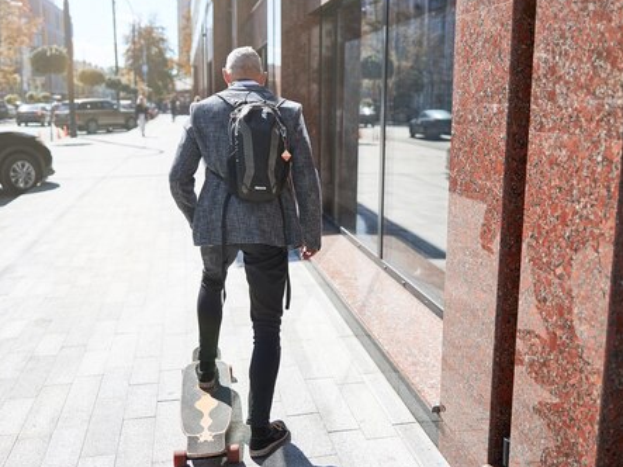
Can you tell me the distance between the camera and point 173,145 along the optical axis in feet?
90.1

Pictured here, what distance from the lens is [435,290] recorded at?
5.84 meters

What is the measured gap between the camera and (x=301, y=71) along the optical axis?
951 cm

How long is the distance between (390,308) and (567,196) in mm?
3469

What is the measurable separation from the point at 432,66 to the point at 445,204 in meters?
2.80

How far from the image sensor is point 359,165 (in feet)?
28.4

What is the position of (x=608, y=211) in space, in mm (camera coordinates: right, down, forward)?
(894, -66, 2114)

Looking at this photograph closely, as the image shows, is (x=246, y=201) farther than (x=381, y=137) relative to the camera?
No

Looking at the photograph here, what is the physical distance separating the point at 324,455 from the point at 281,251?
1.07 metres

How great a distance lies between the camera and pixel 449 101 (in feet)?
20.2

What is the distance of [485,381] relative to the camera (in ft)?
9.81

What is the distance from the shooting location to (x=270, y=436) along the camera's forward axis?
3.60 m

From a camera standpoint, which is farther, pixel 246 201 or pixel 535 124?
pixel 246 201

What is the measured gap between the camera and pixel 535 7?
2676 mm

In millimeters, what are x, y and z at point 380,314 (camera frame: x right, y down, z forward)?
(542, 635, 5537)

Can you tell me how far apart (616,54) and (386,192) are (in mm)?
5270

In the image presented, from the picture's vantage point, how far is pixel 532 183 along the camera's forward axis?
99.8 inches

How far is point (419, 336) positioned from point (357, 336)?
0.57m

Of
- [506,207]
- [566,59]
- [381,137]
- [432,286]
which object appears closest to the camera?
[566,59]

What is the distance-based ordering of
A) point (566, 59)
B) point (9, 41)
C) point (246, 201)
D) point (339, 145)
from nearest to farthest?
point (566, 59)
point (246, 201)
point (339, 145)
point (9, 41)

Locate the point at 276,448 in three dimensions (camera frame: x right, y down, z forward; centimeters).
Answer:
(-18, 109, 359)

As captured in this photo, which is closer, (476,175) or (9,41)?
(476,175)

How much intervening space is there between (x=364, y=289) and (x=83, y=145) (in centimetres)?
2355
